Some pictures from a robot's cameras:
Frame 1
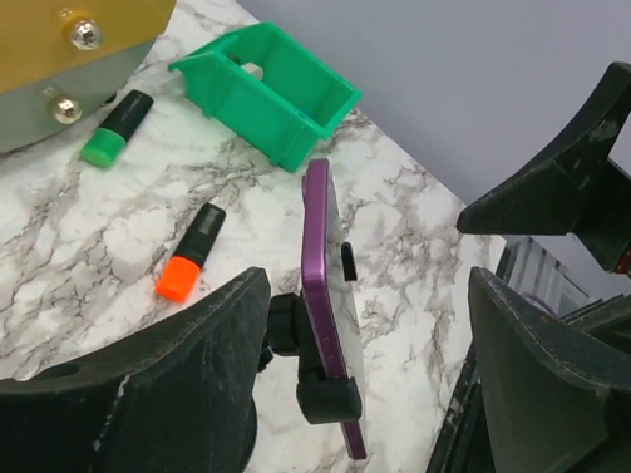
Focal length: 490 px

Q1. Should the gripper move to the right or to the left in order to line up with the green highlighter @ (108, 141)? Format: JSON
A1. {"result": "left"}

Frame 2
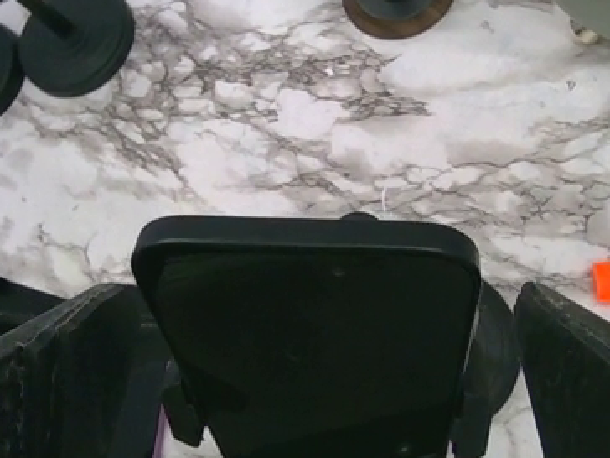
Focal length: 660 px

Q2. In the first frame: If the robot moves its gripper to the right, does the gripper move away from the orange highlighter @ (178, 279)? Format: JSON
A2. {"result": true}

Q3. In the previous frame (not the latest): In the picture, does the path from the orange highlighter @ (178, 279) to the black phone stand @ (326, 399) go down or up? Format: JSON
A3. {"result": "down"}

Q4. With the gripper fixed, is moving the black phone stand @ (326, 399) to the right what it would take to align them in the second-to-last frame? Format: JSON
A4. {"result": true}

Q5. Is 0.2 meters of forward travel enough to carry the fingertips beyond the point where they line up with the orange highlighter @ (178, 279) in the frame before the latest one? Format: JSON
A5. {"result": true}

